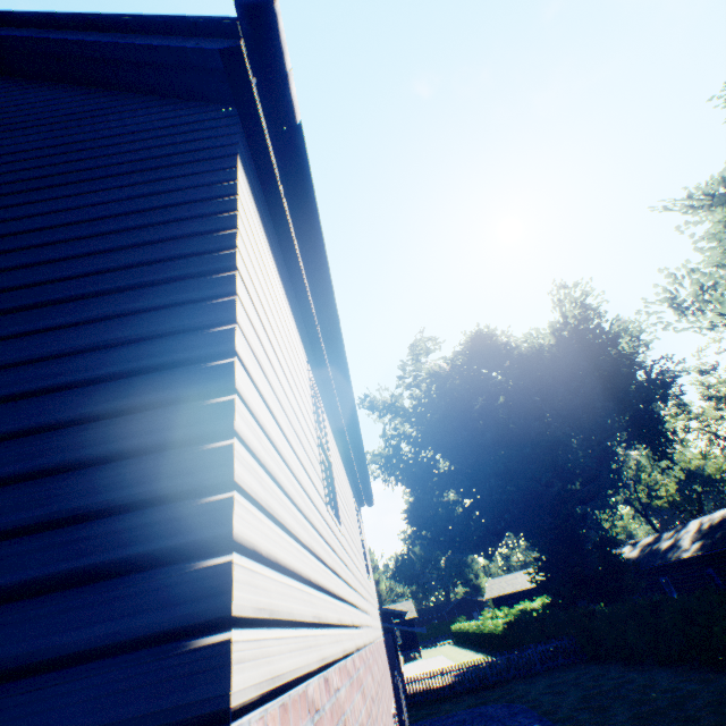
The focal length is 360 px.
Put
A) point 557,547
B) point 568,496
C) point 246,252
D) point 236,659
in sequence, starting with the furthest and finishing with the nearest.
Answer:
point 568,496
point 557,547
point 246,252
point 236,659

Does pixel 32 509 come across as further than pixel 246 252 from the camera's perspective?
No

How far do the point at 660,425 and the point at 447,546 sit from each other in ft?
74.9

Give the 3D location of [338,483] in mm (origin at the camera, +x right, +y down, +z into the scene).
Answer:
(-321, 1590, 4777)

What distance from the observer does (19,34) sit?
3.12m

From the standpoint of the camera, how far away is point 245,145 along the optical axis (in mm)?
2732

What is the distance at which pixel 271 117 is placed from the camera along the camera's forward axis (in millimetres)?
2703

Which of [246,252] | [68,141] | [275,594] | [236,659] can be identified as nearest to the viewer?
[236,659]

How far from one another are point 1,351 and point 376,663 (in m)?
5.42

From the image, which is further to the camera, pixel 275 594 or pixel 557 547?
pixel 557 547

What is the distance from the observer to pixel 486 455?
34.0 m

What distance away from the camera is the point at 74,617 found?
894 mm

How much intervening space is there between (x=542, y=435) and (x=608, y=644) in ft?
55.4

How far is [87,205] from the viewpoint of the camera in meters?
2.10

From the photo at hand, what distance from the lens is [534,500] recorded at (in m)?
30.5

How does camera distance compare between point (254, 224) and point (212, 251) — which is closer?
point (212, 251)

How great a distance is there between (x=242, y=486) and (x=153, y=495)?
0.25 metres

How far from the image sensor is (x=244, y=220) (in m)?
2.06

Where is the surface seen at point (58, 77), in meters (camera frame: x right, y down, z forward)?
(-2.97, -2.78, 3.54)

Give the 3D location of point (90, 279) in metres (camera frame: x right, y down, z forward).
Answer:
(-1.27, -0.39, 1.69)

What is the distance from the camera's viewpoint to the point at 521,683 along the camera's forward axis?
767 inches

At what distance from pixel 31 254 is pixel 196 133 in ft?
4.64

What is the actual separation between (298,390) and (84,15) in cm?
350
